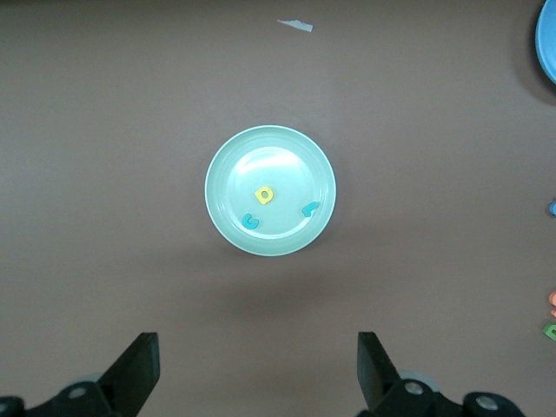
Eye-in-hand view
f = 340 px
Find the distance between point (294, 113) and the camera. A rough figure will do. about 52 centimetres
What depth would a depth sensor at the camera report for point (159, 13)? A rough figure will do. about 51 centimetres
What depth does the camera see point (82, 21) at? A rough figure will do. about 51 centimetres
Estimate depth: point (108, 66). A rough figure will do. about 51 centimetres
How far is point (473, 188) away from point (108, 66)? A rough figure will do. about 61 centimetres
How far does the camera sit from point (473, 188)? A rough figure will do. about 54 centimetres
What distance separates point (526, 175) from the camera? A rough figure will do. about 54 centimetres
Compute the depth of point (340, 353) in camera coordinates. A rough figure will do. about 56 centimetres
